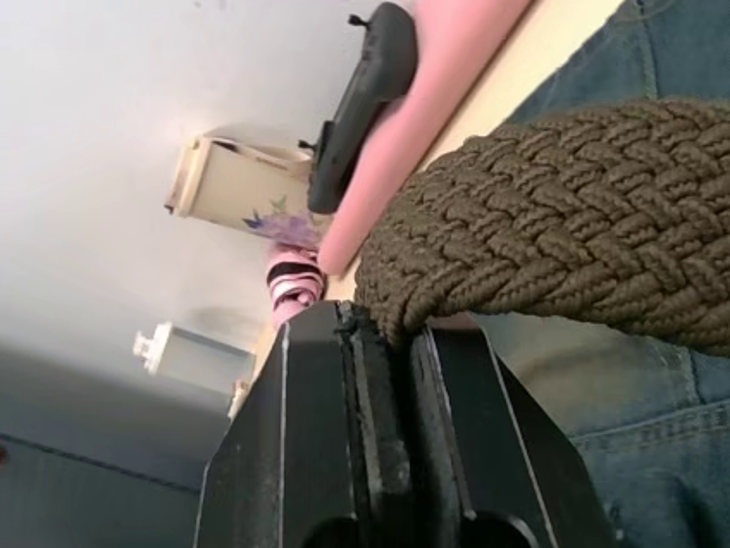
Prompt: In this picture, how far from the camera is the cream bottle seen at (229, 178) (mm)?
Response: It's 758 mm away.

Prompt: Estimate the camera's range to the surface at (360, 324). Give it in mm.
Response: Looks like 79 mm.

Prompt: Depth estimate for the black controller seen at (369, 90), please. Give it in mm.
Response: Approximately 572 mm.

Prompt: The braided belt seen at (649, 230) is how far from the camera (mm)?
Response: It's about 70 mm away.

